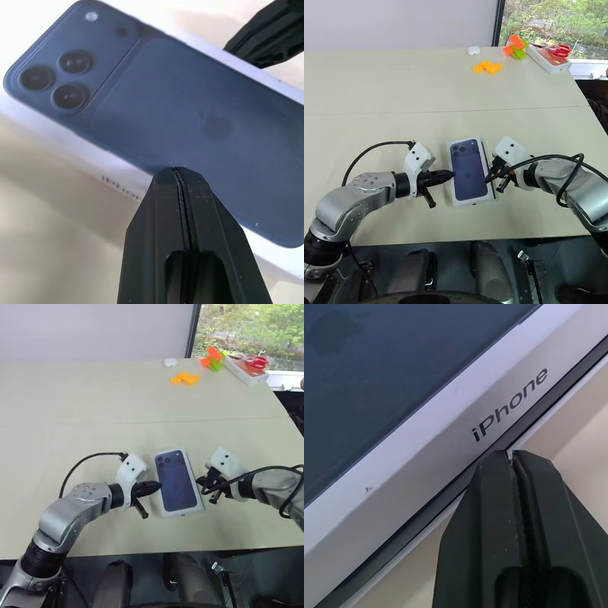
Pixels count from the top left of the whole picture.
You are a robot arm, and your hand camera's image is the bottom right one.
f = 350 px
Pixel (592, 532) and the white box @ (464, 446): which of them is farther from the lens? the white box @ (464, 446)
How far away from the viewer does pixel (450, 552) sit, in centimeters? 6.5 cm
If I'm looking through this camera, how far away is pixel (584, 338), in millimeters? 106 mm
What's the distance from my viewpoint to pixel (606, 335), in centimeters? 11.8 cm
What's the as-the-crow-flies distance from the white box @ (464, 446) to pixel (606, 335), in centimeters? 6.9 cm
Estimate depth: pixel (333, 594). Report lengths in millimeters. 101 mm
